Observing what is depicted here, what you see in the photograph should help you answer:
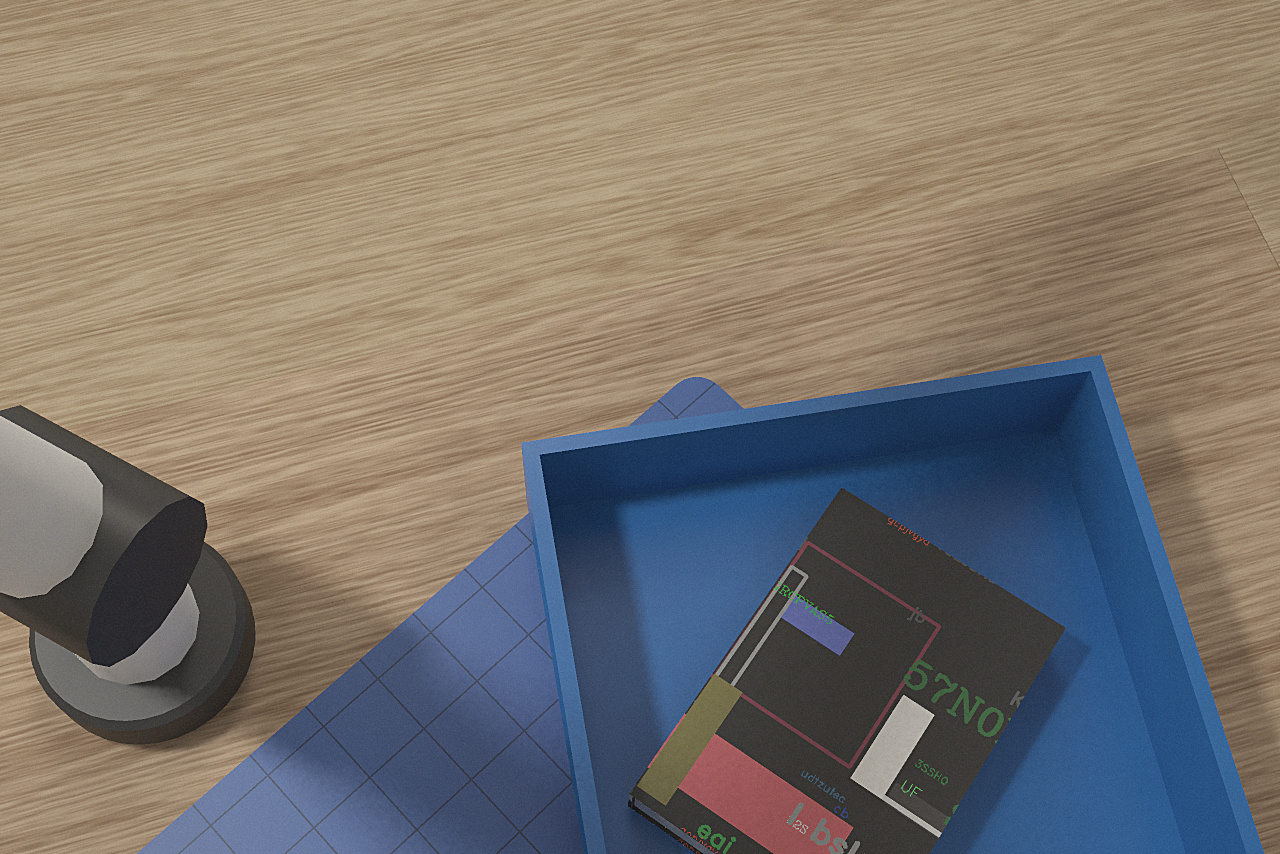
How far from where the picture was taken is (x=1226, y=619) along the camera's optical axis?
87.6cm

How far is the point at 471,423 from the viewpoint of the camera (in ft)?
2.989

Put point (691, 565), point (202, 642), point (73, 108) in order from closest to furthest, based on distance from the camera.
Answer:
1. point (202, 642)
2. point (691, 565)
3. point (73, 108)

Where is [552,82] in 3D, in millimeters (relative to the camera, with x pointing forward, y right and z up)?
(1970, -104, 408)

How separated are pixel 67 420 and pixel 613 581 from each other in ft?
3.554

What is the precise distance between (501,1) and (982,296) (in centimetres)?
120.8

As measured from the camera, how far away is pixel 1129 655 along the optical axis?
2.806ft

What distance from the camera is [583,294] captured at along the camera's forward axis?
1.852 metres

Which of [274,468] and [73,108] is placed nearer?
[274,468]

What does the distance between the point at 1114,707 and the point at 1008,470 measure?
0.452ft

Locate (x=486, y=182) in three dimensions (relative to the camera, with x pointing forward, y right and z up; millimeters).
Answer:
(1910, -176, 280)

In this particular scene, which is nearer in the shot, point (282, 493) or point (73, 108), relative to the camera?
point (282, 493)

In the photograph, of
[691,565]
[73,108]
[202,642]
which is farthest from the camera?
[73,108]

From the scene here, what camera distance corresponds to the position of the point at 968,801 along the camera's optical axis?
2.717 feet

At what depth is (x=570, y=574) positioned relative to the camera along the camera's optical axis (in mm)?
872

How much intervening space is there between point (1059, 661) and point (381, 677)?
34.9 cm

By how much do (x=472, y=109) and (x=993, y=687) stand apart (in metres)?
1.289

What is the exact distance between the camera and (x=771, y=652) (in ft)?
2.713

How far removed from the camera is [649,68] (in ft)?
6.503

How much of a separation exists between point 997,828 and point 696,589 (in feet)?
0.629

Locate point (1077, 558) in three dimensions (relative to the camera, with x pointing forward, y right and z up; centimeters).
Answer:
(88.4, 23.2, -7.0)

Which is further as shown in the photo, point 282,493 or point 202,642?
point 282,493

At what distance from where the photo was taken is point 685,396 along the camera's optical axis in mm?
920
